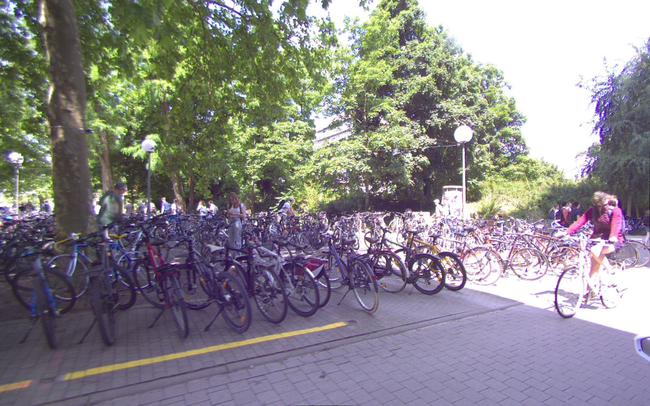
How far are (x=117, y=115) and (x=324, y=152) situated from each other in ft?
54.5

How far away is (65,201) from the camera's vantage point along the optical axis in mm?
5103

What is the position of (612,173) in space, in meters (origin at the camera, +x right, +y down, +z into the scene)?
(17.82, -1.91, 20.81)

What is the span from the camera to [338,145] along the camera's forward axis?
18486 millimetres

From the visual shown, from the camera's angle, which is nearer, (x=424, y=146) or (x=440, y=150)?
(x=424, y=146)

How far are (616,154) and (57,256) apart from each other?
1057 inches

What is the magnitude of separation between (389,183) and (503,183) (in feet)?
28.6

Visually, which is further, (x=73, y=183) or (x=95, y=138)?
(x=95, y=138)

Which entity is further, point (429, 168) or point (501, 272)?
point (429, 168)

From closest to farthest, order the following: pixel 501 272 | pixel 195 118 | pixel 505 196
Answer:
pixel 501 272 < pixel 195 118 < pixel 505 196

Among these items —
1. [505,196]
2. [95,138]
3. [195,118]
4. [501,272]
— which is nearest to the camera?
[501,272]

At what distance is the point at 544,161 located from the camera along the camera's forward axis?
119ft

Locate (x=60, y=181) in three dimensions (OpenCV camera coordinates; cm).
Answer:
(-406, -35, 506)

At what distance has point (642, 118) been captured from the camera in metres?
20.8

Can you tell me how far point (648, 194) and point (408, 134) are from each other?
20.4m

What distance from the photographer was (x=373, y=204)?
24.6 meters

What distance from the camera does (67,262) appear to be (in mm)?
5122

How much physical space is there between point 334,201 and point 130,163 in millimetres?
17287

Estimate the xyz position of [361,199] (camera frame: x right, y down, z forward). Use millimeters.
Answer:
(2575, -452, 25338)

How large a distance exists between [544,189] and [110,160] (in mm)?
33997

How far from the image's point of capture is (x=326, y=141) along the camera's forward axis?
65.1 feet

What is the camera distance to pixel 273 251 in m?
4.47

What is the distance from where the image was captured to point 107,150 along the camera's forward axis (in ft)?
87.1
